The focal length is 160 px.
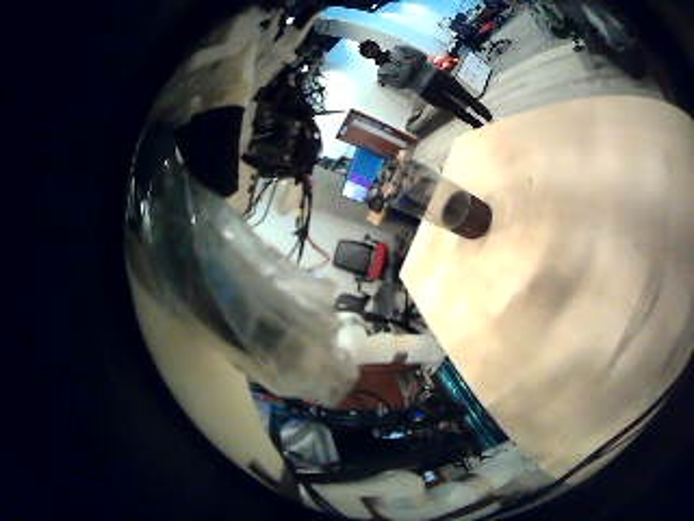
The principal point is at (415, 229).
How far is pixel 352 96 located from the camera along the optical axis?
310.8 centimetres

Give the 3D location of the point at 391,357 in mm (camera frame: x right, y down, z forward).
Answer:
(-72, 367, 391)

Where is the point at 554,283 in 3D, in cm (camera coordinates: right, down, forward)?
(24.8, 9.7, 22.9)

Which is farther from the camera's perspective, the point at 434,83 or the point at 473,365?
the point at 434,83

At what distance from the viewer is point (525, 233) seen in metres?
0.315

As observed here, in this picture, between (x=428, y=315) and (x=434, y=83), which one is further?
(x=434, y=83)

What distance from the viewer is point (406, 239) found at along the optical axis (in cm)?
263.1

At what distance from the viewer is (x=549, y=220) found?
0.271 m

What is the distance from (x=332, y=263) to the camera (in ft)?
6.790

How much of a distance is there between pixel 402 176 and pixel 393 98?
459.4cm

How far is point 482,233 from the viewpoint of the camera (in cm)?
41.8

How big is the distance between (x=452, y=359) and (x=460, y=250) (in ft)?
1.020

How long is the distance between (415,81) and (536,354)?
6.031 feet

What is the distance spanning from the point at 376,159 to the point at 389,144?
8.136 ft

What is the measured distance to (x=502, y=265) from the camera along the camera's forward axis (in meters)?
0.344

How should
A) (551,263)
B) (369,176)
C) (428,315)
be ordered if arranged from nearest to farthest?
(551,263), (428,315), (369,176)

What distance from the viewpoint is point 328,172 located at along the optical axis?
7.469 feet

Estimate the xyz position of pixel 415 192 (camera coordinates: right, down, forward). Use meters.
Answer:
(-0.003, -0.076, 0.324)

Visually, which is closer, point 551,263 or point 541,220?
point 551,263

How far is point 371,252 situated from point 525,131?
7.525ft

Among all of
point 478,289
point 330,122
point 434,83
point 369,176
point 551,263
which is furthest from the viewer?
point 330,122

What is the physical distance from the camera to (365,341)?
0.378 meters

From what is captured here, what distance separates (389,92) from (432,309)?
485.1 centimetres
